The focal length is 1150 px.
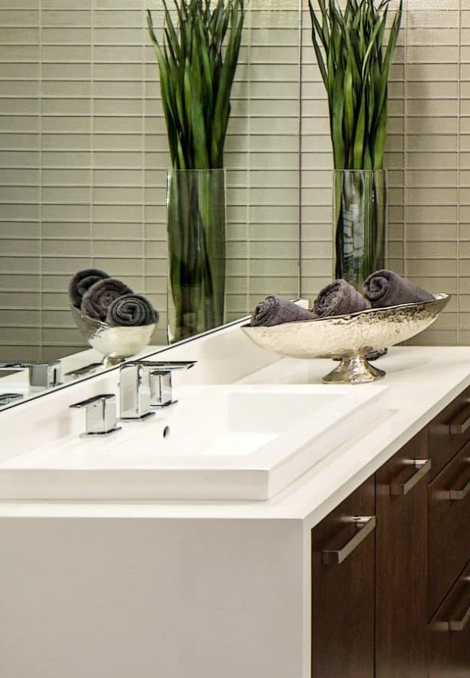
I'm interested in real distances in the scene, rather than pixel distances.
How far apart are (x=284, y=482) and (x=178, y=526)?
20 cm

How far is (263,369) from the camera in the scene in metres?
2.88

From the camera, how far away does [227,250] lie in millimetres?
2694

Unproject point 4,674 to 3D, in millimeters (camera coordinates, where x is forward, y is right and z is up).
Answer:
(1452, -293, -426)

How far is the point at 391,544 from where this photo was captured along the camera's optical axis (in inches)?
78.3

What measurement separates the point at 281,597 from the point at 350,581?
0.31 meters

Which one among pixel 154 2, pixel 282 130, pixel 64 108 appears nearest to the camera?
pixel 64 108

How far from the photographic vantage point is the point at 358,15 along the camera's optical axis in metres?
2.99

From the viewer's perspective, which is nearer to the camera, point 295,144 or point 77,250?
point 77,250

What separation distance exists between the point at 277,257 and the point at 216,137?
55 cm

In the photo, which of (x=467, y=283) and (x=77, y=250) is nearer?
(x=77, y=250)

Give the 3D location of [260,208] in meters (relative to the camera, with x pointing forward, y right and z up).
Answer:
(2.94, 0.06, 0.33)

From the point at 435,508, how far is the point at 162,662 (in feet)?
3.58

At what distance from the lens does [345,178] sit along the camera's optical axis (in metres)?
3.00

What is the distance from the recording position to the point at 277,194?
307 centimetres

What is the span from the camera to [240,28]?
278 centimetres

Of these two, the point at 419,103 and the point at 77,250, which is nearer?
the point at 77,250

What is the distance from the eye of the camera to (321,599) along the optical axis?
1531 mm

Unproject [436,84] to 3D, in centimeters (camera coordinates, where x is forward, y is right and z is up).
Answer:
(319, 56, 70)

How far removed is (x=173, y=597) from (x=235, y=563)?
0.30 ft

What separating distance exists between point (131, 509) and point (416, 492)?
33.6 inches

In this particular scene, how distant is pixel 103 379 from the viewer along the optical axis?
6.58 ft

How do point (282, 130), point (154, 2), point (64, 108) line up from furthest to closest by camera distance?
point (282, 130)
point (154, 2)
point (64, 108)
